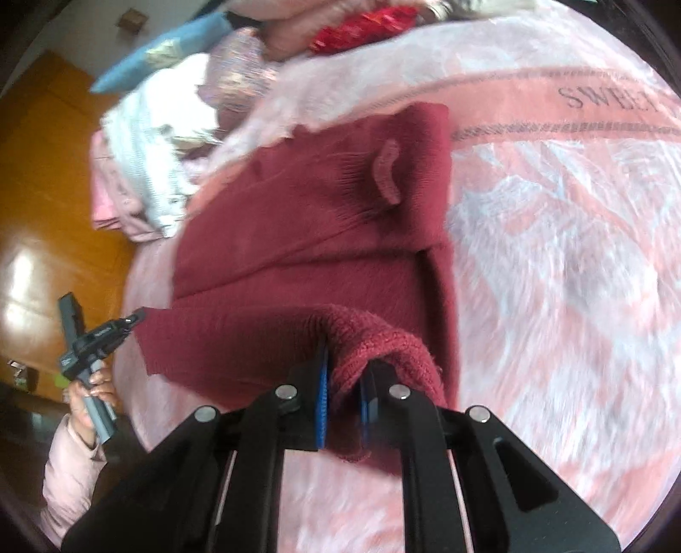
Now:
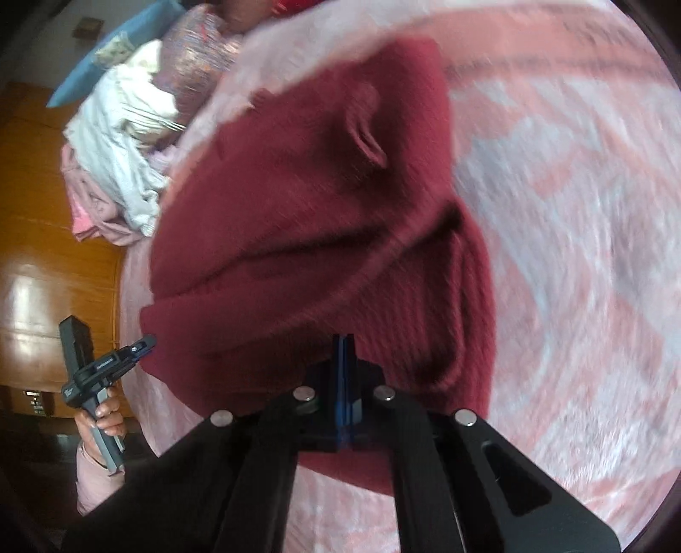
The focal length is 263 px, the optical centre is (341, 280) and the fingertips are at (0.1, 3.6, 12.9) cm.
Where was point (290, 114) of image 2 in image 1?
[326, 152]
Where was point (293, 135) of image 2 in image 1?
[328, 171]
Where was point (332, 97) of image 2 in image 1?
[363, 143]
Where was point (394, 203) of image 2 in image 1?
[401, 234]
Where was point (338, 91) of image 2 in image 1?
[368, 139]
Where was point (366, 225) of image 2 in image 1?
[378, 249]
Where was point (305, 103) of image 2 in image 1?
[339, 145]
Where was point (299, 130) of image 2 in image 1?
[332, 167]
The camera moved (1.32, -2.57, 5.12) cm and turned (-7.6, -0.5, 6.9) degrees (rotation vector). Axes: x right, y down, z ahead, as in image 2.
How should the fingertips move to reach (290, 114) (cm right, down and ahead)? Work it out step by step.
Match in image 1: (326, 152)
Lens distortion: too large to triangulate
Estimated depth ≈ 20.1 cm
Right of the camera ≈ -4.7 cm
Down from the camera ≈ -15.1 cm
From the fingertips = (right, down, depth) − fingertips = (-4.7, -15.1, 20.1) − (0.1, 3.6, 12.9) = (-4.8, -18.7, 7.2) cm
Is that point where the fingertips would close? no
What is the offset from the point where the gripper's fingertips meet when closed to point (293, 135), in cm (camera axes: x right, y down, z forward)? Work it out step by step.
Match in image 1: (328, 171)
Lens distortion: too large to triangulate
Estimated depth ≈ 18.8 cm
Right of the camera ≈ -3.9 cm
Down from the camera ≈ -11.8 cm
From the fingertips = (right, down, depth) − fingertips = (-3.9, -11.8, 18.8) − (0.1, 3.6, 12.9) = (-4.0, -15.4, 5.9) cm
Is that point where the fingertips would close? no
